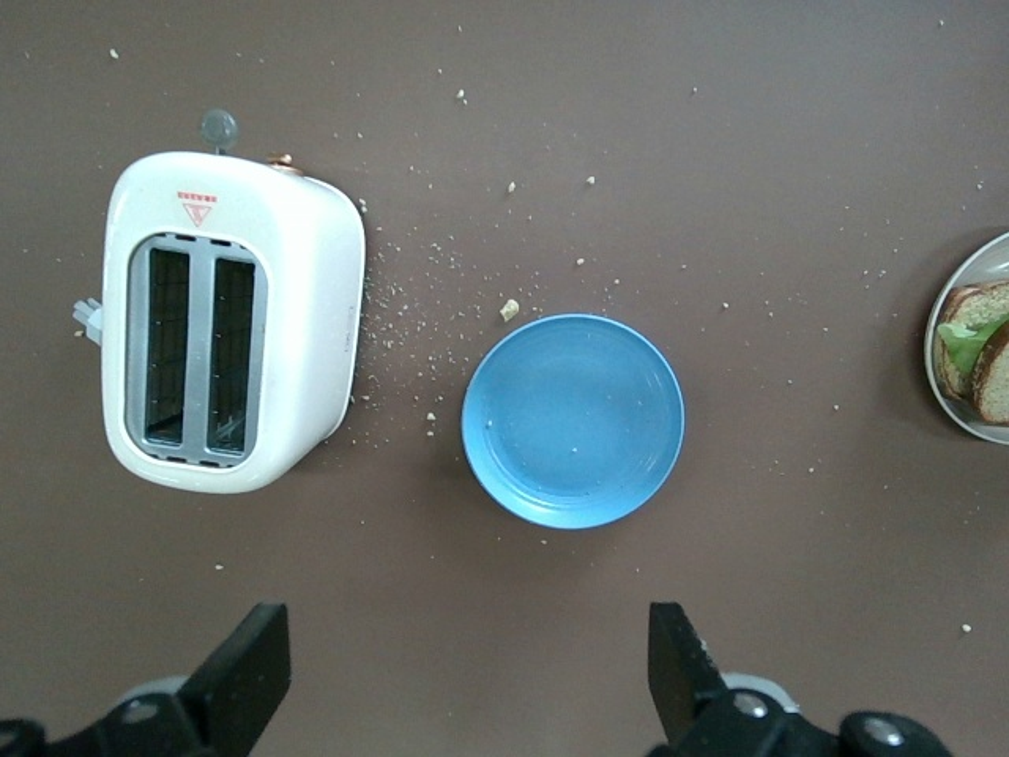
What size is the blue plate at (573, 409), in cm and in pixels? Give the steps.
Physical size ≈ 19.6 cm
Edges: (462, 421), (683, 421)
Size in the image = 683 − 462 = 221 px
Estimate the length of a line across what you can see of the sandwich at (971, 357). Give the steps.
Physical size ≈ 10.4 cm
Edges: (971, 286), (971, 404)
Size in the image = 404 − 286 = 118 px
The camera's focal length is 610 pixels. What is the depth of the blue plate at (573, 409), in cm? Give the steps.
Depth = focal length × physical size ÷ size in the image = 610 × 19.6 ÷ 221 = 54.1 cm
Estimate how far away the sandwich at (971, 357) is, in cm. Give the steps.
Depth = focal length × physical size ÷ size in the image = 610 × 10.4 ÷ 118 = 53.8 cm
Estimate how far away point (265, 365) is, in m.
0.39
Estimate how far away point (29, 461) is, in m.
0.57
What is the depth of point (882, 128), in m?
0.51
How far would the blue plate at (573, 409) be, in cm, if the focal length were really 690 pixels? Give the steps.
Depth = focal length × physical size ÷ size in the image = 690 × 19.6 ÷ 221 = 61.2 cm
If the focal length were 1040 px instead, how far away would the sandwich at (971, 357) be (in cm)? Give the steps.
Depth = focal length × physical size ÷ size in the image = 1040 × 10.4 ÷ 118 = 91.7 cm
